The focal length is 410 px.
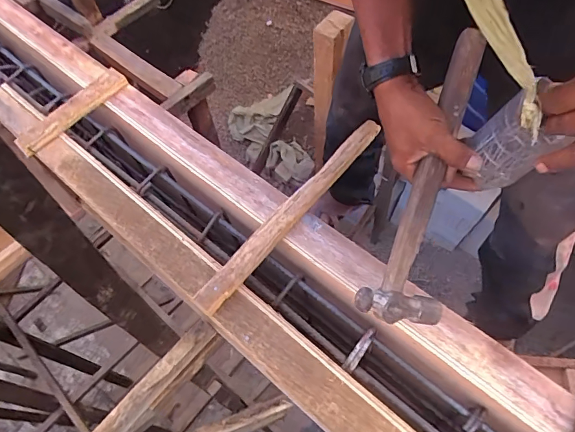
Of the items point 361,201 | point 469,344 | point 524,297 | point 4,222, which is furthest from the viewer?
point 361,201

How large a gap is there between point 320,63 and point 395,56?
37.4 centimetres

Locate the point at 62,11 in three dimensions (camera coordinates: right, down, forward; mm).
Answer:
(-834, -757, 1532)

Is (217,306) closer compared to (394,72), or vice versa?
(394,72)

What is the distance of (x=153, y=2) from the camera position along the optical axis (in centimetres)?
169.5

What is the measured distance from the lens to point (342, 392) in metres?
0.55

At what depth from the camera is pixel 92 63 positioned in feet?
2.89

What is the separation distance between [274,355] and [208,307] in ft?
0.38

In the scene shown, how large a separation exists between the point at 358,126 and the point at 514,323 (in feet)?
1.65

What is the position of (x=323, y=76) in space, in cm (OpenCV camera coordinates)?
(7.0, -27.0, 80.3)

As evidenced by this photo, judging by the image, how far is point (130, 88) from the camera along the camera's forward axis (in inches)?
33.00

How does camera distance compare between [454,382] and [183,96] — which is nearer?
[454,382]

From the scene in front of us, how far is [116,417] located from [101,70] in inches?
28.41

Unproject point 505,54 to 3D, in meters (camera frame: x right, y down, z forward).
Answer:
(0.154, -0.114, 0.291)

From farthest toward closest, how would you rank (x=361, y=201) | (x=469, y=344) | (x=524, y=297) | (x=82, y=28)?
(x=82, y=28), (x=361, y=201), (x=524, y=297), (x=469, y=344)

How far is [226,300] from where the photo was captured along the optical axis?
24.43 inches

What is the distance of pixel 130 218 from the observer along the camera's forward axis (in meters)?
0.70

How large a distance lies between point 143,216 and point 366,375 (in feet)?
1.44

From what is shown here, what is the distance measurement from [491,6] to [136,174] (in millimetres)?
813

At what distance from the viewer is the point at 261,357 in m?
0.58

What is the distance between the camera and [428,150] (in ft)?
1.40

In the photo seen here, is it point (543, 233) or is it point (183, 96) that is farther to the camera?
point (183, 96)

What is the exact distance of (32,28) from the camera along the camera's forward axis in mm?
943
